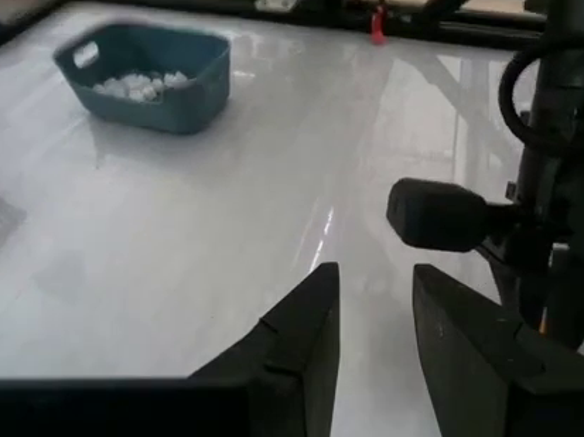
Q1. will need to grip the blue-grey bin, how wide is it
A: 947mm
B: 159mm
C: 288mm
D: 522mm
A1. B

